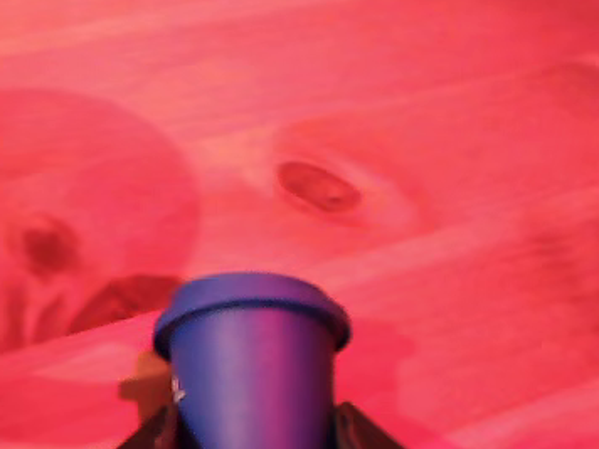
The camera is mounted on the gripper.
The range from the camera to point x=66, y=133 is 189mm.
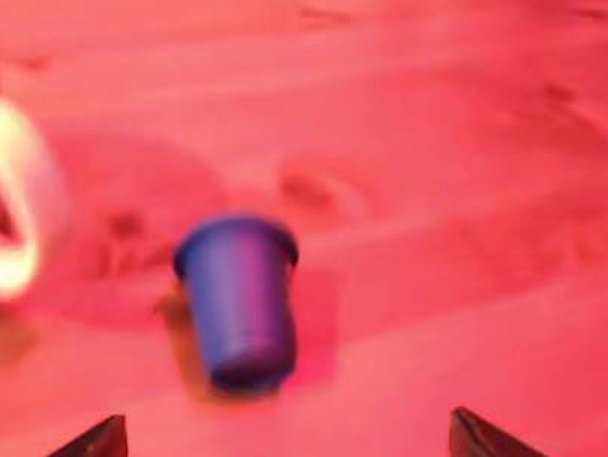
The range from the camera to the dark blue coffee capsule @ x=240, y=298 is 173mm.
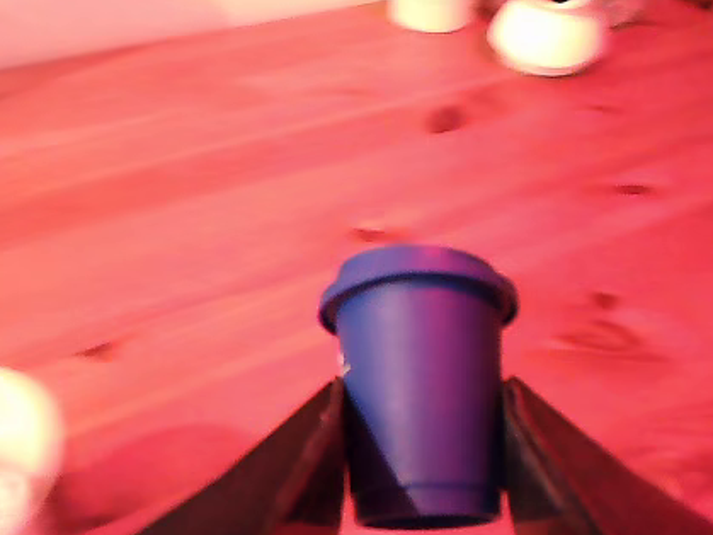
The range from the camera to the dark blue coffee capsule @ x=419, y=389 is 124mm.
